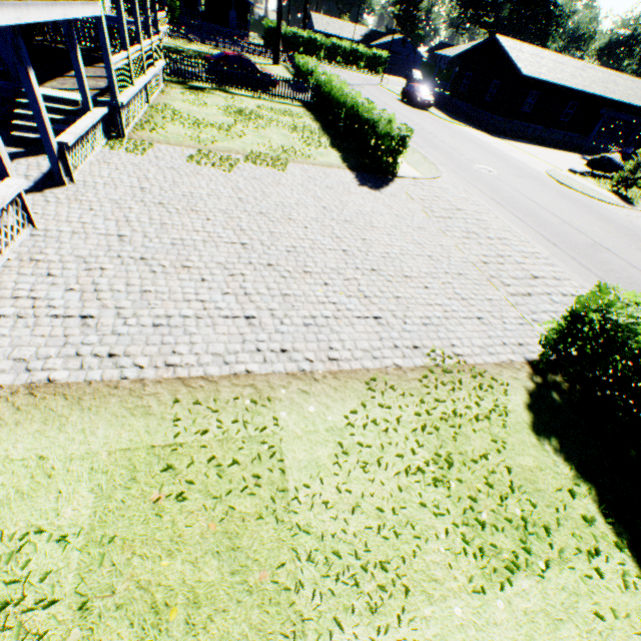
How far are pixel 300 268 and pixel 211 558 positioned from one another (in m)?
5.37

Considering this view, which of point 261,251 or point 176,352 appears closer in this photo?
point 176,352

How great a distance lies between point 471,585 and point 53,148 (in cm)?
1087

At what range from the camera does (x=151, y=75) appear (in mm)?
13898

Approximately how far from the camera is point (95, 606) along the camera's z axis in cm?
277

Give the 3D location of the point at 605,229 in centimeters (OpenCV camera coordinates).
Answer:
(1243, -395, 1398)

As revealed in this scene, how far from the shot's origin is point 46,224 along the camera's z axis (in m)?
6.53

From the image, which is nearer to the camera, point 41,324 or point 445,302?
point 41,324

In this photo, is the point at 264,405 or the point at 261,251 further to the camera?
the point at 261,251

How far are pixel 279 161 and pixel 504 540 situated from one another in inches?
497

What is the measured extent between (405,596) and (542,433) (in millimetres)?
3430

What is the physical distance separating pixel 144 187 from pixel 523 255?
11.2m

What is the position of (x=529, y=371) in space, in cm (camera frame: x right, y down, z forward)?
(401, 97, 616)

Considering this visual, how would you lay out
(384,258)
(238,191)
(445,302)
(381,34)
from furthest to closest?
(381,34) > (238,191) > (384,258) > (445,302)

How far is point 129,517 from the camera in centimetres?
328

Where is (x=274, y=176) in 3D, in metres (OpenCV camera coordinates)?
(-1.56, -4.92, 10.97)

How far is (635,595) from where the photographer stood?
3.66m

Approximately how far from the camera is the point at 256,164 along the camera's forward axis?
37.3 ft

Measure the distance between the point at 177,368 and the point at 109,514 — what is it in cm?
191

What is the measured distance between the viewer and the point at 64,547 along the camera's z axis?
296cm

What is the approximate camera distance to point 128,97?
1063cm

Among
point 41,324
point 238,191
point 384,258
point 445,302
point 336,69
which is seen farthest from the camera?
point 336,69

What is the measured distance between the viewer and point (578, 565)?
12.4ft
